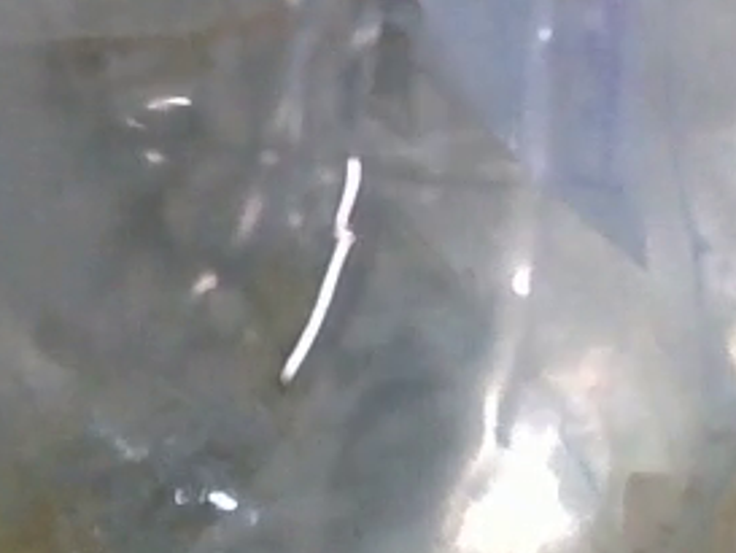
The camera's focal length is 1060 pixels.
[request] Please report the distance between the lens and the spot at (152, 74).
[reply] 3.7 inches
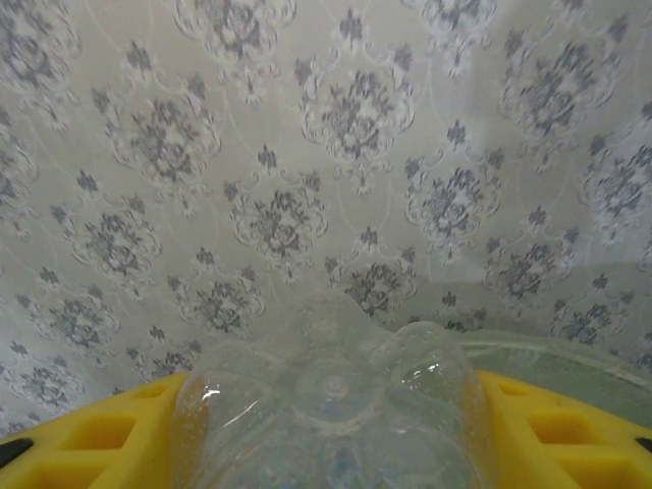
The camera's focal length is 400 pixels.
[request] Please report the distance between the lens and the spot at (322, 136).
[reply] 9.4 inches
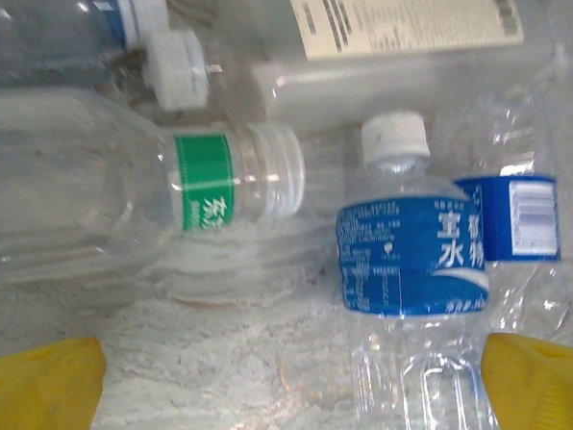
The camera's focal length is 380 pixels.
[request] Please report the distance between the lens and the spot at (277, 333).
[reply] 7.0 inches
